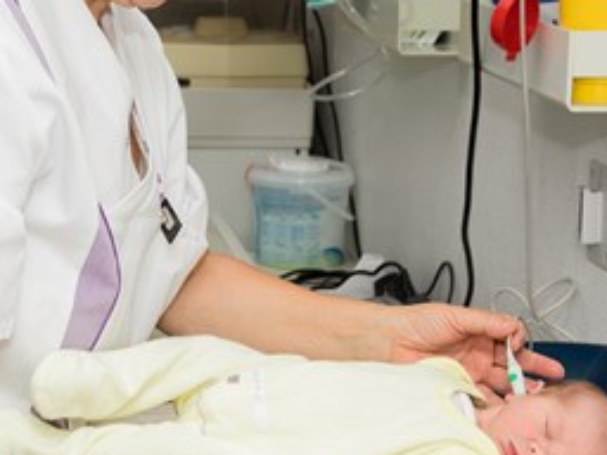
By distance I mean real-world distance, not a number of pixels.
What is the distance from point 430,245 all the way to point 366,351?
0.88 m

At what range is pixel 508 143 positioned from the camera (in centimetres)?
218

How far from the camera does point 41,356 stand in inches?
55.7

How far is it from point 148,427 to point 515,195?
88 centimetres

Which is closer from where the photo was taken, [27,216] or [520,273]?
[27,216]

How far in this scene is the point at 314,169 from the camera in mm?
2953

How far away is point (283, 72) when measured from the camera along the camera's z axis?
3246 millimetres

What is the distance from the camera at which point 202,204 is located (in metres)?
1.73

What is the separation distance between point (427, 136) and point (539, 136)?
0.54m

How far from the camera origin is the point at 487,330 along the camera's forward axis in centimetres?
168

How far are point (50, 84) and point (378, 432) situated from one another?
42 centimetres

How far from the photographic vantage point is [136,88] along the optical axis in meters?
1.60

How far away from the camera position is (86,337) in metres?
1.46

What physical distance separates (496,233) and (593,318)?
344mm

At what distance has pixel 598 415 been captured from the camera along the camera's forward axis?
1523mm

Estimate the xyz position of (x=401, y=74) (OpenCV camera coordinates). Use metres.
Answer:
(0.17, -0.26, 2.78)

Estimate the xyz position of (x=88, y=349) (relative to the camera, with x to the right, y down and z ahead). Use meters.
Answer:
(-0.19, 0.11, 1.48)

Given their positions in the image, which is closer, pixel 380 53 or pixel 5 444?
pixel 5 444

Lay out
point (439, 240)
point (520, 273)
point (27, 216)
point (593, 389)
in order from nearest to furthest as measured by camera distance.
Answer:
point (27, 216), point (593, 389), point (520, 273), point (439, 240)

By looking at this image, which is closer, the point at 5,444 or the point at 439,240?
the point at 5,444

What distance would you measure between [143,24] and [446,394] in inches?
19.0

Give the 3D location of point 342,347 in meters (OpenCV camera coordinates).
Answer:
(0.04, 0.12, 1.72)

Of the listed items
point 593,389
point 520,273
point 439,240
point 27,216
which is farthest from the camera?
point 439,240
